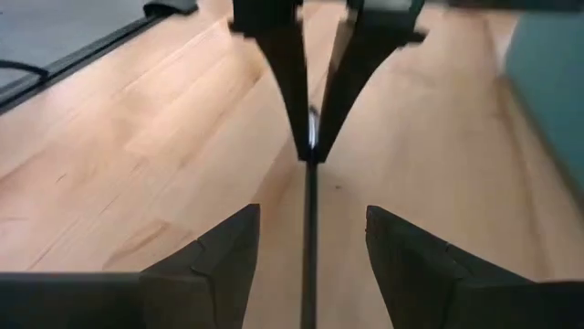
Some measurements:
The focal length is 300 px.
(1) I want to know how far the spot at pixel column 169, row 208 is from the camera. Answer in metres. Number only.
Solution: 0.150
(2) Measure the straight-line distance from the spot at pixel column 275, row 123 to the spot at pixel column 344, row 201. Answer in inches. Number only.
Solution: 2.9
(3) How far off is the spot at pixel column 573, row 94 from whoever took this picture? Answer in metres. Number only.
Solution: 0.155
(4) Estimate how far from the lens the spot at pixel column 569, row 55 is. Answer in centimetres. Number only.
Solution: 16.0
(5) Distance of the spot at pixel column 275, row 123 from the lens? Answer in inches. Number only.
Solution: 7.8
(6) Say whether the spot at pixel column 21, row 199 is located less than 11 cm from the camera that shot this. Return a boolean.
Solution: False
